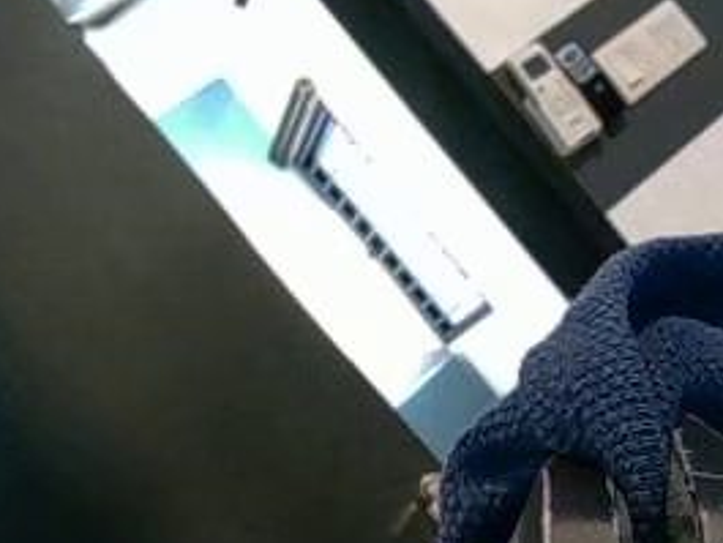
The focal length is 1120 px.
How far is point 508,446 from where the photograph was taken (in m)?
0.102

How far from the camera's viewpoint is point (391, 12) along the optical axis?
1.213m

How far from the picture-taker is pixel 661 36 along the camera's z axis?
1269 mm

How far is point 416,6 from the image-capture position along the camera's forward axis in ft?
3.928

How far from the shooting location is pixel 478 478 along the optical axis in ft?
0.348

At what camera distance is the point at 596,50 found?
1.247 m

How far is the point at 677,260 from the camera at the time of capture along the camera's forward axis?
0.115 metres
